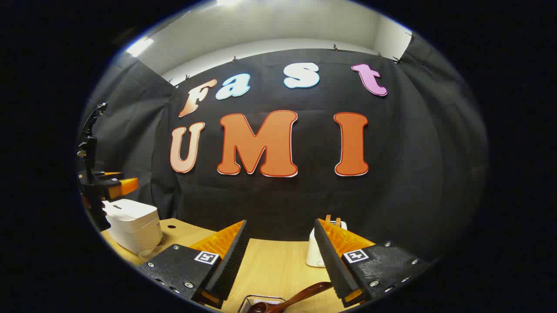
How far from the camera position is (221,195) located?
2.011 ft

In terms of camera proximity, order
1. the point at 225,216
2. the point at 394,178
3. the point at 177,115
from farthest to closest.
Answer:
1. the point at 177,115
2. the point at 225,216
3. the point at 394,178

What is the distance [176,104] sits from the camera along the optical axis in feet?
2.62

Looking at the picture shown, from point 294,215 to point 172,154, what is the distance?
2.764ft

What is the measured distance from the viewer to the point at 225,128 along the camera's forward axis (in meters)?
0.62

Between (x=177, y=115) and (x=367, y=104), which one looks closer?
(x=367, y=104)

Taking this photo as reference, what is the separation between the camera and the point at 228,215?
0.61 metres

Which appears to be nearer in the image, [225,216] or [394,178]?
[394,178]

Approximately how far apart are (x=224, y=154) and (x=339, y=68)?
83.4 centimetres

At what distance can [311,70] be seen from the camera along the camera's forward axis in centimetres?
59.6

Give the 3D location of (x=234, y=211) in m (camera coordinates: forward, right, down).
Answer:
(0.602, -0.216, 0.285)

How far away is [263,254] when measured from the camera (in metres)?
0.46

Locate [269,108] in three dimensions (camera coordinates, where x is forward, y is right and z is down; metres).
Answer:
(0.598, -0.048, -0.272)

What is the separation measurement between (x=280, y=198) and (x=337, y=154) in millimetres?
314

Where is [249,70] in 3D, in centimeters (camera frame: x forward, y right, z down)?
(68.5, -18.8, -63.6)

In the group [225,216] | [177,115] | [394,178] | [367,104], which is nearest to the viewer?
[394,178]

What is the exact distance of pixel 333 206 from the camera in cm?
52.7

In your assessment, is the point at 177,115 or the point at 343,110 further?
the point at 177,115

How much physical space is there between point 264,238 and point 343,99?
2.808 ft

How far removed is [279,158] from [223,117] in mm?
380

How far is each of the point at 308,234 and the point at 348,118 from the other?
2.071 ft

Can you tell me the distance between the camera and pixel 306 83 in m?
0.59

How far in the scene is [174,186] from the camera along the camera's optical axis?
2.533 ft
